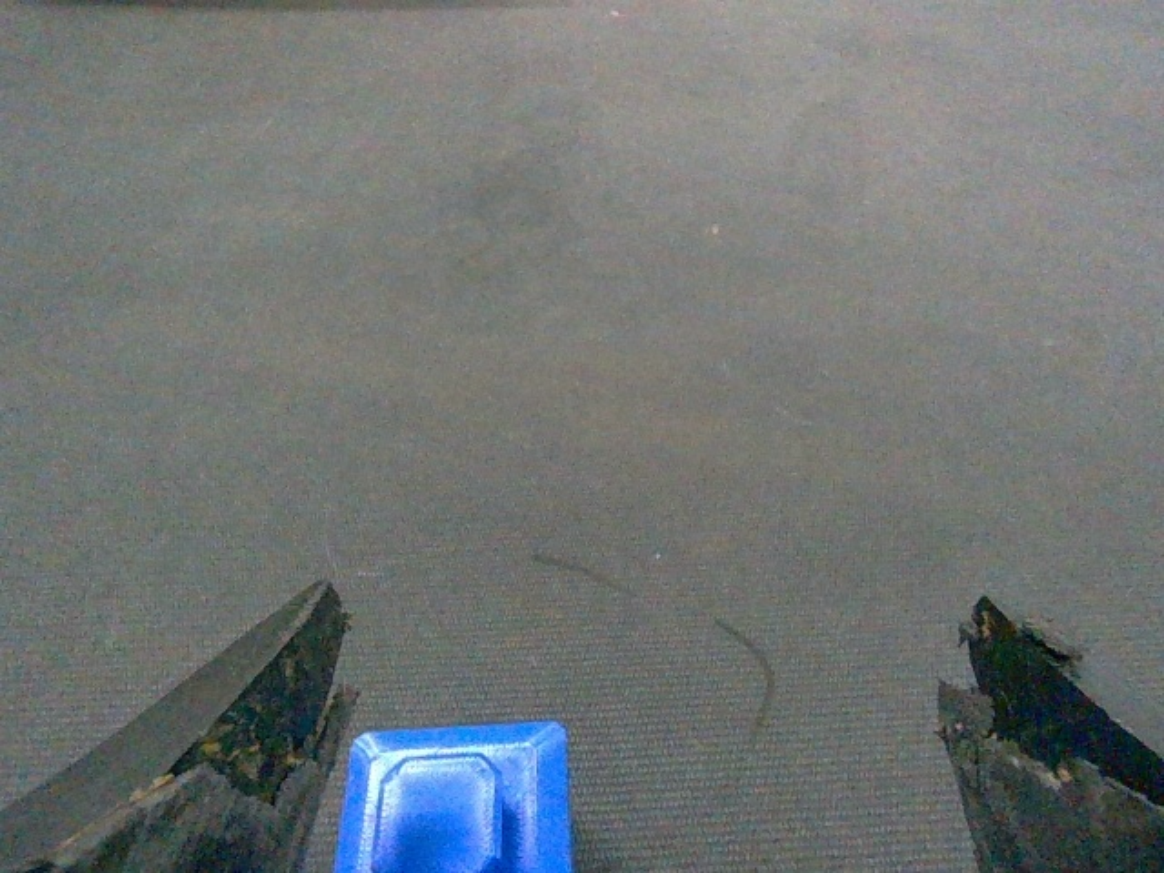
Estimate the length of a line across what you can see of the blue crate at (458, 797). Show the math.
True span ~ 4.0 cm
Edge pixels: (346, 797), (568, 797)
Apparent span = 568 - 346 = 222 px
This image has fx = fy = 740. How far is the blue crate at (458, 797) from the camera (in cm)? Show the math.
Depth = focal length * true span / apparent span = 740 * 4.0 / 222 = 13.3 cm
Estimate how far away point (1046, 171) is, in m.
0.504
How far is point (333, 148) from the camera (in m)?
0.506
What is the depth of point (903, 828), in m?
0.206
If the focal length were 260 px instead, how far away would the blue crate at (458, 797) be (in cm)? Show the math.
Depth = focal length * true span / apparent span = 260 * 4.0 / 222 = 4.7 cm
